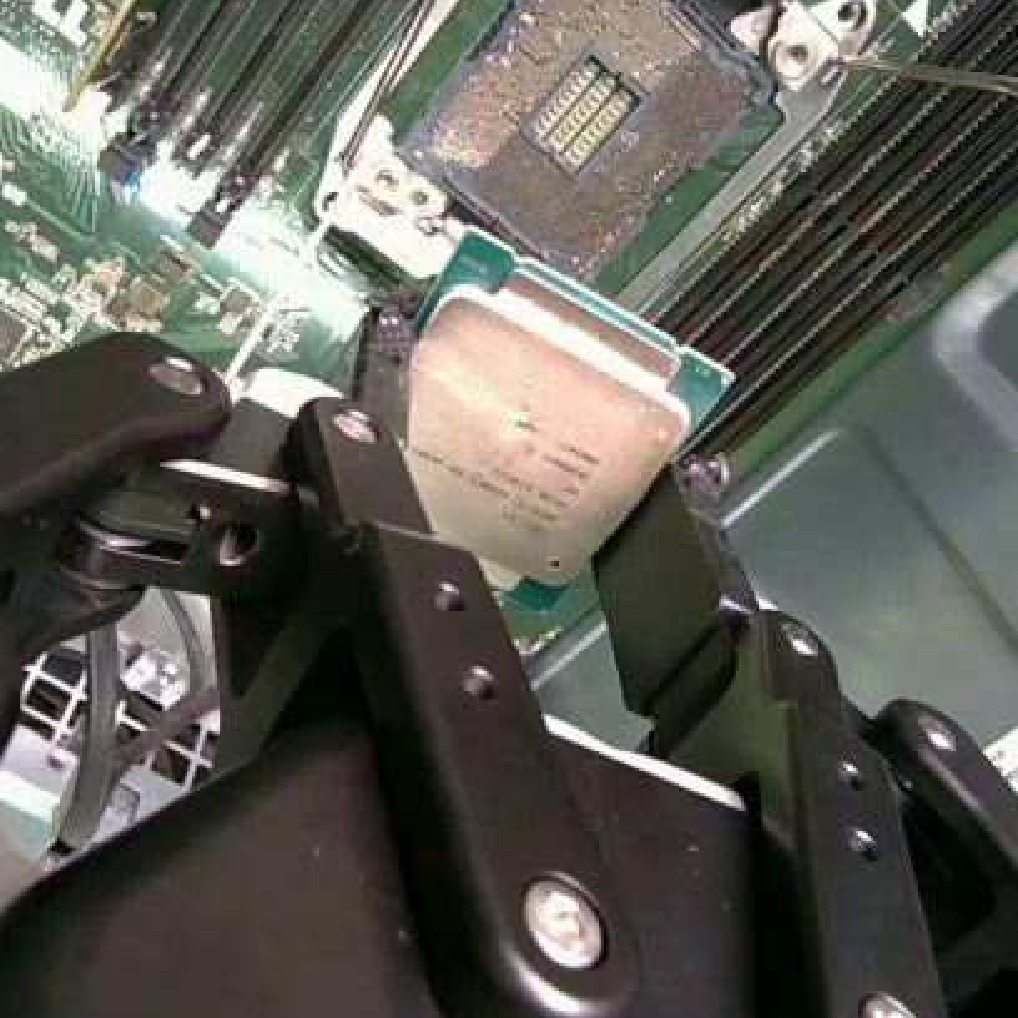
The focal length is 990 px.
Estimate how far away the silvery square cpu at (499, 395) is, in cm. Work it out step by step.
Actual size ≈ 4.3 cm
Endpoints: (416, 341), (645, 492)
Size in the image = √((645 - 416)² + (492 - 341)²) = 274 px
Distance = focal length · actual size / size in the image = 990 · 4.3 / 274 = 15.5 cm
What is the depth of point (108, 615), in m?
0.104
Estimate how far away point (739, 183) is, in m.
0.207
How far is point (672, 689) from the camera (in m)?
0.132
